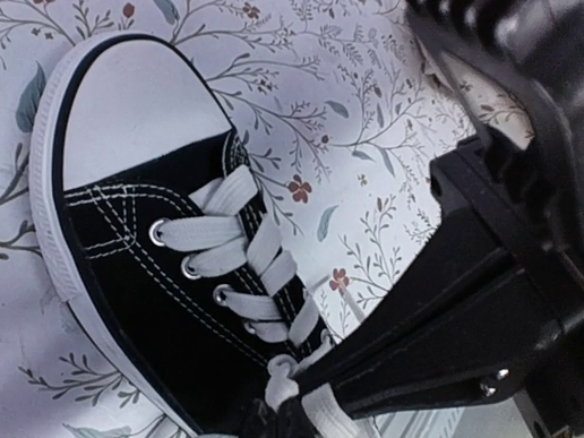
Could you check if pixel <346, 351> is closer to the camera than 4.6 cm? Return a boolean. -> false
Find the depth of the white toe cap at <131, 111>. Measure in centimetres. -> approx. 11.8 cm
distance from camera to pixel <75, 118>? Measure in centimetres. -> approx. 10.8 cm
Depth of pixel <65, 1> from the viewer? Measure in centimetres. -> approx. 13.9 cm
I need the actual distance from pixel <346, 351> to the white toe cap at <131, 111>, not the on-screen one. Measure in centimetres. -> approx. 10.2 cm
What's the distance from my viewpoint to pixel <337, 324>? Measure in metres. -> approx. 0.233 m
